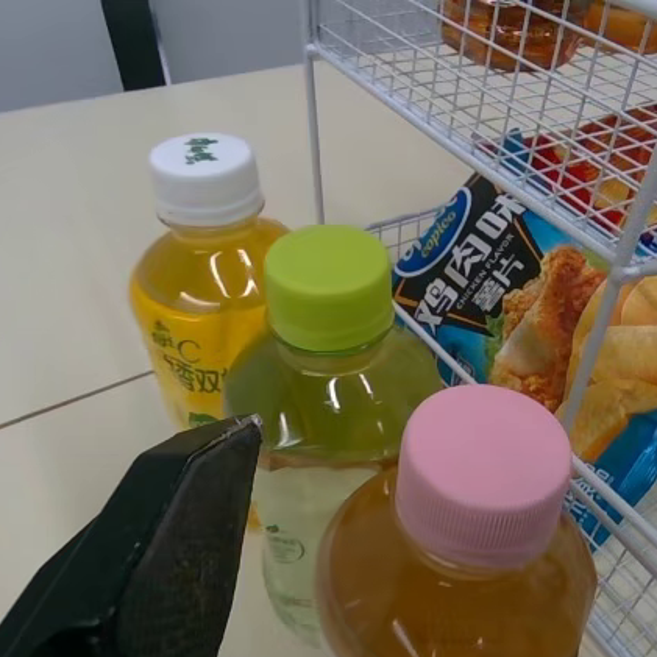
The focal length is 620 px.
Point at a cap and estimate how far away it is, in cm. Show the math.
Pixel: (481, 467)
Edges: (462, 563), (502, 387)
Size in the image = sqrt((502 - 462)**2 + (563 - 387)**2) = 180 px
Actual size ~ 3.2 cm
Depth = focal length * actual size / size in the image = 620 * 3.2 / 180 = 11.0 cm
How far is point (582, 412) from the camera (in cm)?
23.8
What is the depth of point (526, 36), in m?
0.232
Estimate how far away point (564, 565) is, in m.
0.119
